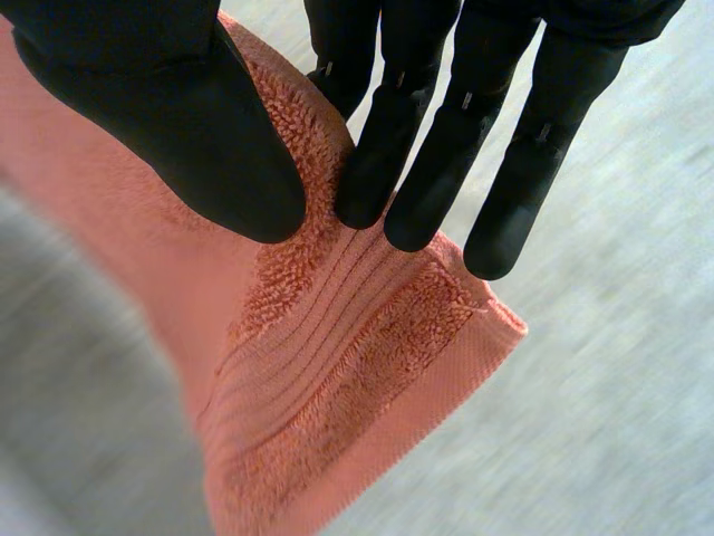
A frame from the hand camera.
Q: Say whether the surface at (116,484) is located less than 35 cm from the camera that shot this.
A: no
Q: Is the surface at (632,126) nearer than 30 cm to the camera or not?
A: no
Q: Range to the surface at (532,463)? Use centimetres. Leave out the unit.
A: 48.9
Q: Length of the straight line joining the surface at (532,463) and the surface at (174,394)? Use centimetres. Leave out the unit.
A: 40.7
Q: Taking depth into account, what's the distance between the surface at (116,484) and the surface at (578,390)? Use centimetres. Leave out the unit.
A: 52.4
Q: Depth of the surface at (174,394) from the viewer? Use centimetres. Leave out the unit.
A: 48.5
